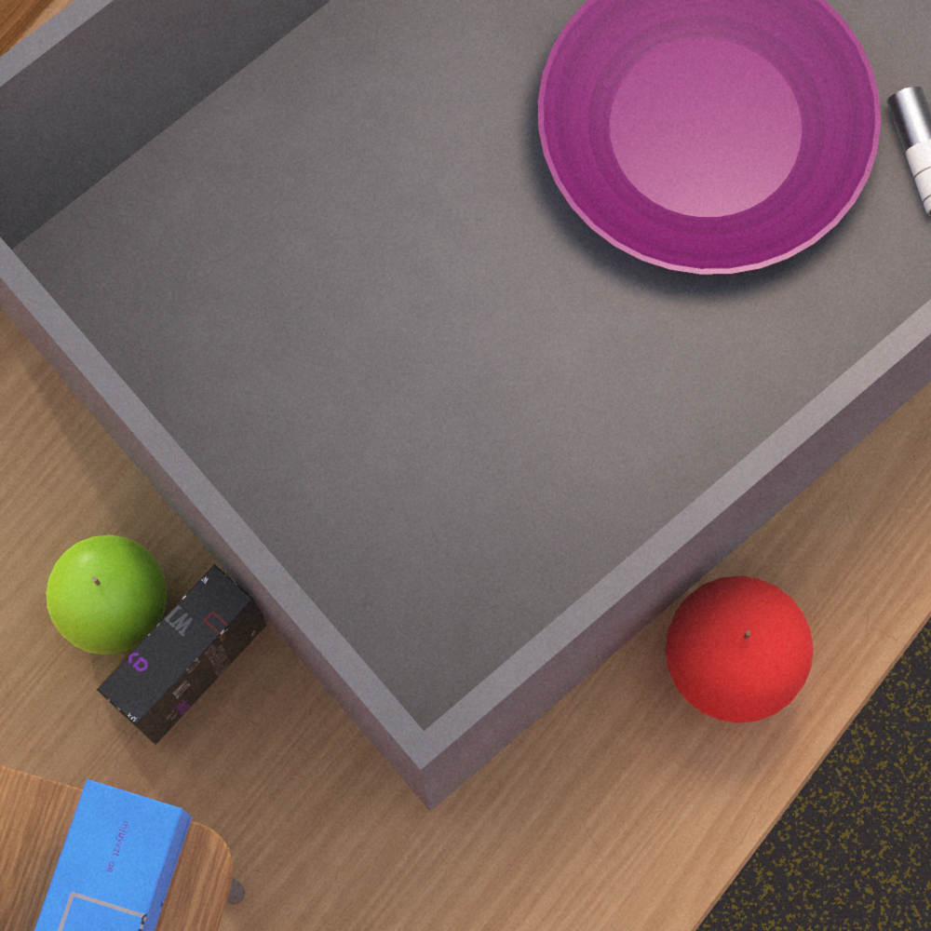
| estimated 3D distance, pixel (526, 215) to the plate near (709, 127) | 0.11 m |
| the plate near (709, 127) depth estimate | 1.30 m |
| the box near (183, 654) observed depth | 1.16 m |
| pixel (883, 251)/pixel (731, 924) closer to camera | pixel (883, 251) |
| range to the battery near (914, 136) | 1.28 m |
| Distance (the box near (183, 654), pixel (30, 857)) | 0.14 m |
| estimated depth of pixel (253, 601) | 1.17 m |
